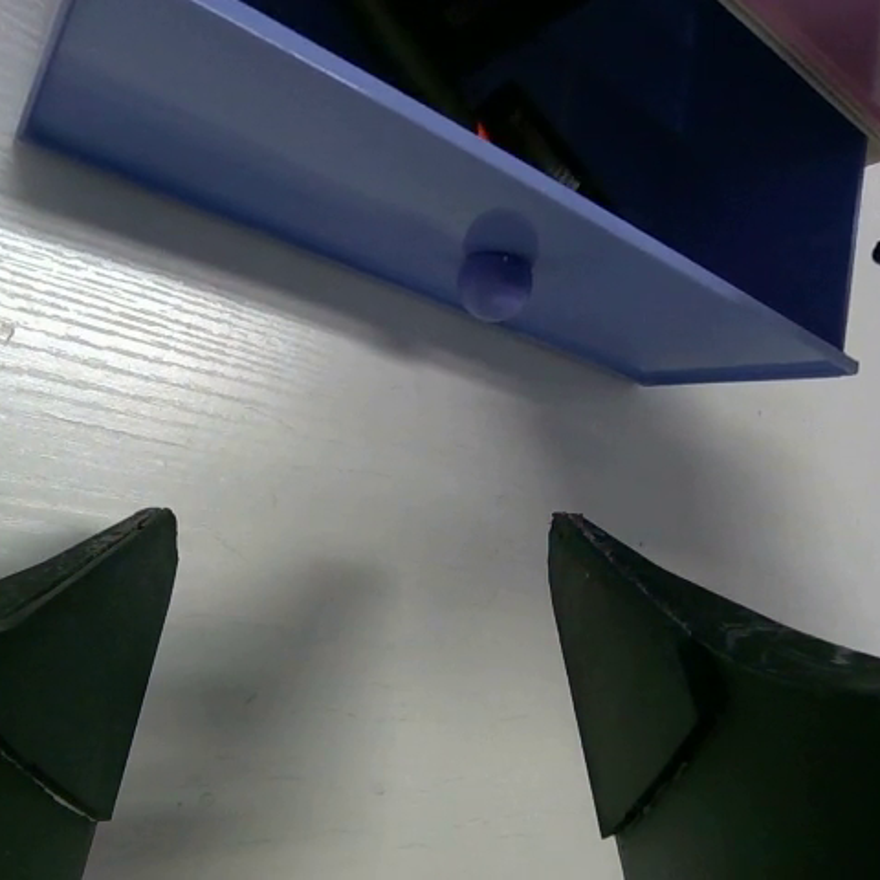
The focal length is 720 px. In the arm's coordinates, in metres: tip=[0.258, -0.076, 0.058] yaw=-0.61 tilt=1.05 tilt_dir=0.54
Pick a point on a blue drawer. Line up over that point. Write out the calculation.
Blue drawer: at (714, 279)
Going straight down, the gripper lands at: (252, 514)
Gap right in the image ≈ 0.084 m
Gap up in the image ≈ 0.058 m
Image right, in the arm's axes = (cos(yaw), sin(yaw)) = (cos(-0.61), sin(-0.61)) = (0.820, -0.573)
Image up, in the arm's axes = (-sin(yaw), cos(yaw)) = (0.573, 0.820)
Move = gap right × image right + gap up × image up = 0.084 × (0.820, -0.573) + 0.058 × (0.573, 0.820) = (0.102, -0.001) m
New position = tip + move = (0.258, -0.076) + (0.102, -0.001) = (0.360, -0.077) m
Distance to move = √(0.102² + (-0.001)²) = 0.102 m
Lined up before the move (within 0.02 m)? 0.102 ≥ 0.02, so no
